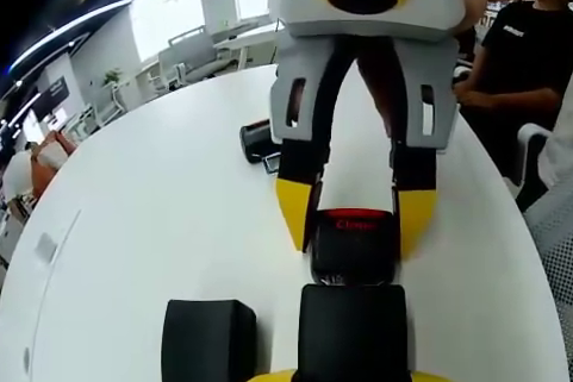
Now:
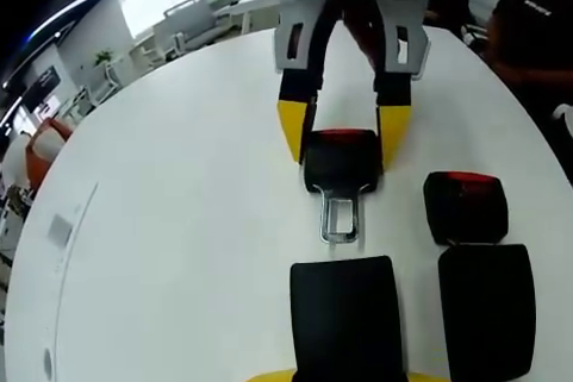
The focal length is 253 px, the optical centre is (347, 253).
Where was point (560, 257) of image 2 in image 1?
[488, 298]
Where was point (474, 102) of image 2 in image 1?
hidden
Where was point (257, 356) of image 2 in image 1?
[154, 369]
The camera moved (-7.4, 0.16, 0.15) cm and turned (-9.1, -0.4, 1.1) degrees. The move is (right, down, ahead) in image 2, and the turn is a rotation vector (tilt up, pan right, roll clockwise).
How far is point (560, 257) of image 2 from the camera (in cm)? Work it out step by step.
Match in image 1: (488, 298)
Lens distortion: too large to triangulate
Depth by eye ≈ 14.8 cm
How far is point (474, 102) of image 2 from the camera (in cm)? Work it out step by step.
Match in image 1: hidden, so can't triangulate
Depth by eye ≈ 22.1 cm
